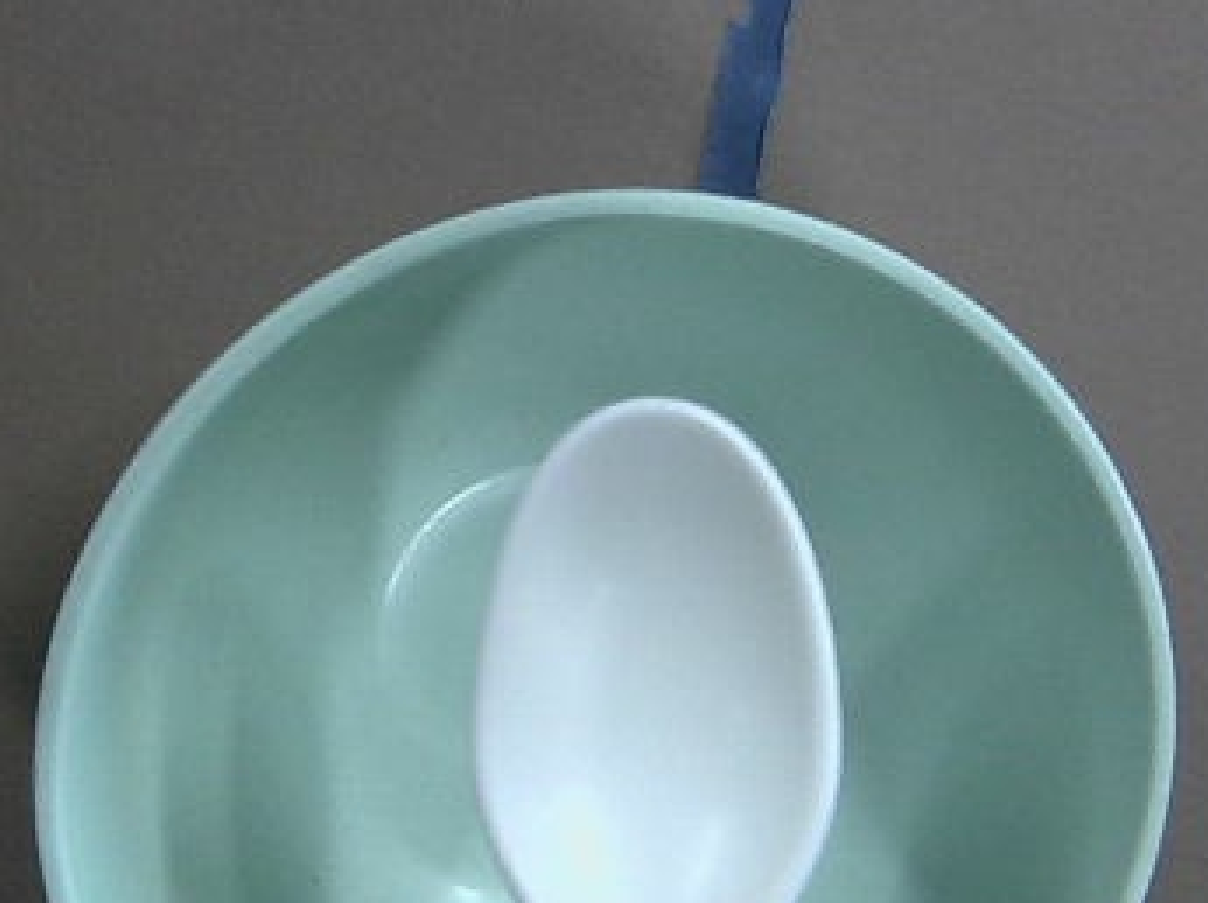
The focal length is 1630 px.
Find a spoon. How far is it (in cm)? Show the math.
Location: (656, 729)
Endpoints: (481, 810), (835, 810)
Size in pixels = 835 - 481 = 354 px
Actual size: about 3.5 cm
Distance from the camera = focal length * actual size / size in pixels = 1630 * 3.5 / 354 = 16.1 cm
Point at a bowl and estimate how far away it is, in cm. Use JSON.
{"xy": [257, 768], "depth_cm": 22.0}
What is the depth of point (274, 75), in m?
0.229
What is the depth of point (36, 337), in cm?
22.9
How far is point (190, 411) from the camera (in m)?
0.177
